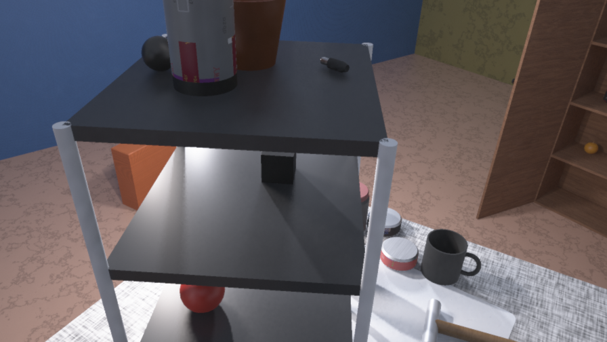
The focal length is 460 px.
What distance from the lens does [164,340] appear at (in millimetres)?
630

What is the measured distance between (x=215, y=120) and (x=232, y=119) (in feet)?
0.051

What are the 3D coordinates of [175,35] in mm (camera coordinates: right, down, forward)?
(-126, -133, 450)

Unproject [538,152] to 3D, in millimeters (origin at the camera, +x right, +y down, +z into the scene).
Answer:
(1230, -97, 2388)

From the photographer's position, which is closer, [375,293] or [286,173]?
[286,173]

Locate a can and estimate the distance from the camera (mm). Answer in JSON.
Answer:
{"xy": [399, 254], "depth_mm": 1027}

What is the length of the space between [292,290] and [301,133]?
0.188 m

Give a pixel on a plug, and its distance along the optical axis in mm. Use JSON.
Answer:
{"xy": [335, 64], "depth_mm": 547}

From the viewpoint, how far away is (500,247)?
7.423 ft

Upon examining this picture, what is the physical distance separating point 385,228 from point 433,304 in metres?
0.243

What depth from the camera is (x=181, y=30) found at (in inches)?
17.46

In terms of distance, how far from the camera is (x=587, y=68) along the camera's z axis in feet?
7.318

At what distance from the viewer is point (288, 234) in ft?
1.840

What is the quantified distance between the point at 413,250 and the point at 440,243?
0.212 ft

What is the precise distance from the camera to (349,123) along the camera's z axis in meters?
0.431

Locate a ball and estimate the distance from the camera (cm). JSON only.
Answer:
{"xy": [156, 53], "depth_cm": 51.1}

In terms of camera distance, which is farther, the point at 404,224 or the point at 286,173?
the point at 404,224

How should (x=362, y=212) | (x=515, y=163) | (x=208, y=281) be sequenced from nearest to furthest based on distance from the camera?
(x=208, y=281) → (x=362, y=212) → (x=515, y=163)

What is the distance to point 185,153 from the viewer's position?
2.380 feet

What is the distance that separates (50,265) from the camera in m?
2.065

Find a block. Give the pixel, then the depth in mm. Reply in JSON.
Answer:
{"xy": [278, 167], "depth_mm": 643}
